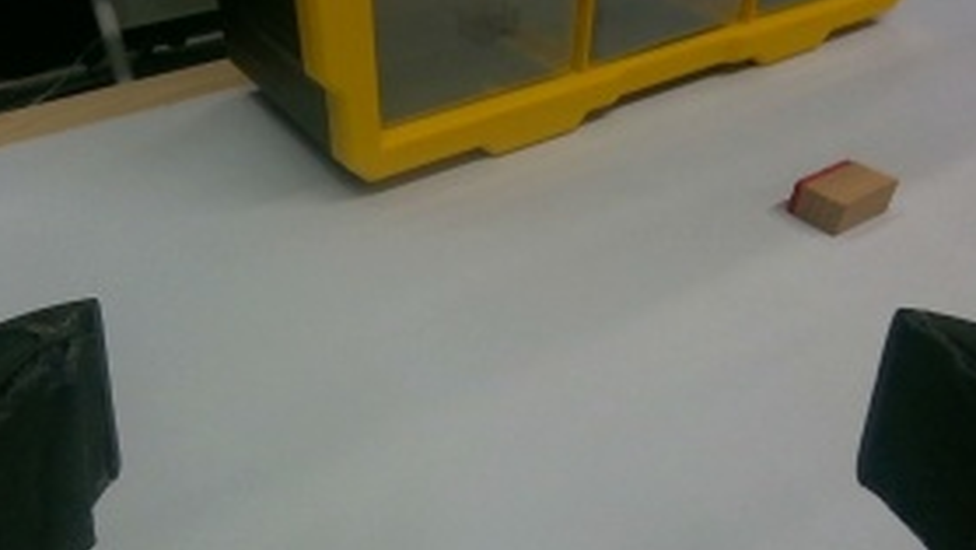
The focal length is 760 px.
the block @ column 844, row 197 width estimate	3.6 cm
